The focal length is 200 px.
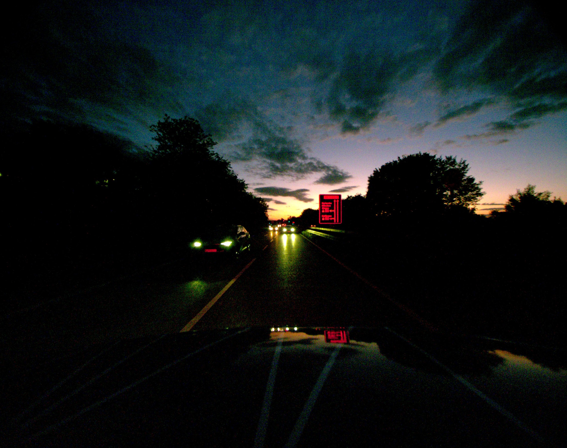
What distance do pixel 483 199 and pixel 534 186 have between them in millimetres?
6998

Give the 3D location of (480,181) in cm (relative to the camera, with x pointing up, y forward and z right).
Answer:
(538, 2396, 2352)

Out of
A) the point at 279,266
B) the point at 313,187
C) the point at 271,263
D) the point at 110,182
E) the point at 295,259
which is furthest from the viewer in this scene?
the point at 110,182

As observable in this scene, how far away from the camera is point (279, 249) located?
13.7 meters

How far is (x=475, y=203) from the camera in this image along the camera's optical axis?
24931 millimetres

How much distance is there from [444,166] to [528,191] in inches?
395

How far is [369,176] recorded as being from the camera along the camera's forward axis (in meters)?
36.1

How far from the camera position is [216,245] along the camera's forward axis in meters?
8.33

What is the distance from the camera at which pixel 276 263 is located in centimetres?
874

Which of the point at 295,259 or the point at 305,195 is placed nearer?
the point at 295,259

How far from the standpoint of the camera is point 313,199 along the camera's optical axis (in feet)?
72.8

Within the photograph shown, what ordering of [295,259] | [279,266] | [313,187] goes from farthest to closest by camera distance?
[313,187] → [295,259] → [279,266]

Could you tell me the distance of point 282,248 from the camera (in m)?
13.6

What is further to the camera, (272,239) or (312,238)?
(272,239)

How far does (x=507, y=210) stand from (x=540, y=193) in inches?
137

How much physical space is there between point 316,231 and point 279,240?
5.36 metres

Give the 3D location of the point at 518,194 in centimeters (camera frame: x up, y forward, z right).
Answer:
(406, 2529, 2971)

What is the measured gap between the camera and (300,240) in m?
19.4

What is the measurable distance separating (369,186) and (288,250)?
2915 cm

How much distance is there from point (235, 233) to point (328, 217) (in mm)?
14282

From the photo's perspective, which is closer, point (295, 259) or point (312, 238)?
point (295, 259)

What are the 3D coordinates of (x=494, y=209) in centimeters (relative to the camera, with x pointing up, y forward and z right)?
(598, 7156, 7543)

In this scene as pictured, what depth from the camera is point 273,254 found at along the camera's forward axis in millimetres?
11364
